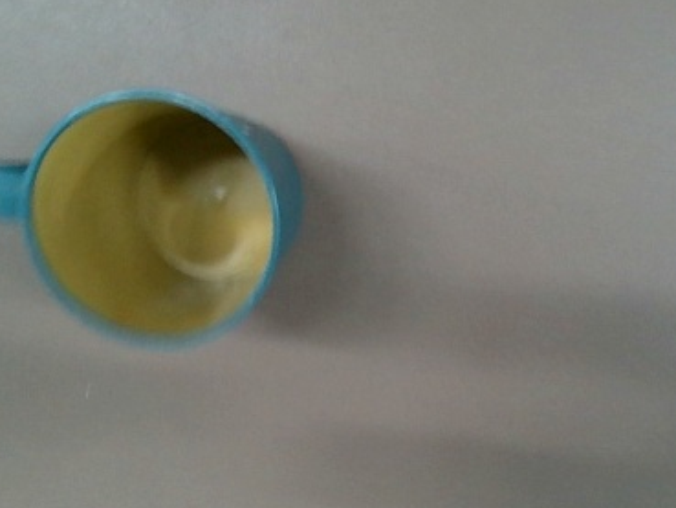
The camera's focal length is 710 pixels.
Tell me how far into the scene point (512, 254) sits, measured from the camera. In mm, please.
Roughly 316 mm from the viewpoint.
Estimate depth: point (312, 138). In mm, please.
The camera is 315 mm from point (312, 138).
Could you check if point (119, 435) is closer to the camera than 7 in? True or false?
false
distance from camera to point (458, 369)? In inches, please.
Its depth is about 12.8 in.
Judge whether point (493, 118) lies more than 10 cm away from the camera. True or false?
true
